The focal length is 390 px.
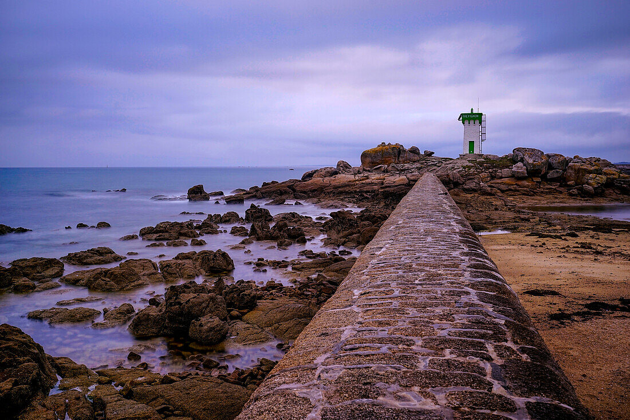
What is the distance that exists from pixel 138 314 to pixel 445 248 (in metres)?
5.08

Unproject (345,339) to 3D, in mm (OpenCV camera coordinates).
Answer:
(204, 860, 2576)

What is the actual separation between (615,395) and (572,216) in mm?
16869

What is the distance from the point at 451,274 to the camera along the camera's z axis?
3814 mm

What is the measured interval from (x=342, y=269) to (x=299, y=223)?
9364mm

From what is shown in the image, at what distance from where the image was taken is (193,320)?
6164 millimetres

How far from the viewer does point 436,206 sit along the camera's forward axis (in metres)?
9.10

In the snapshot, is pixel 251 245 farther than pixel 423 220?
Yes

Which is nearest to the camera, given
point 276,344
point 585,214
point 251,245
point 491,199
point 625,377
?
point 625,377

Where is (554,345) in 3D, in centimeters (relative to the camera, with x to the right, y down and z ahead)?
(270, 153, 437)

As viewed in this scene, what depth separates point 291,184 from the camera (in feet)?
120

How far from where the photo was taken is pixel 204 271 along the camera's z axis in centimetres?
1052

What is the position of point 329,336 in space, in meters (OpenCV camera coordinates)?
(0.10, 0.88, 2.68)

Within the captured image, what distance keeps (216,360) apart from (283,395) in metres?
3.74

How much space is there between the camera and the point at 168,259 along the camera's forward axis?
40.9 ft

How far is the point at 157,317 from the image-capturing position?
6.41 m

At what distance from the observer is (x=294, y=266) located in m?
10.7

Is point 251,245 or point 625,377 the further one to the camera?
point 251,245

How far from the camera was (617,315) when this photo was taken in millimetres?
5109

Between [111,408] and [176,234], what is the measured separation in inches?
519

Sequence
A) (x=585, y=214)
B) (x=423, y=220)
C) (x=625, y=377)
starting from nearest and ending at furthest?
(x=625, y=377) → (x=423, y=220) → (x=585, y=214)

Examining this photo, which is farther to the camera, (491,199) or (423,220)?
(491,199)

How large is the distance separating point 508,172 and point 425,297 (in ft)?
96.6
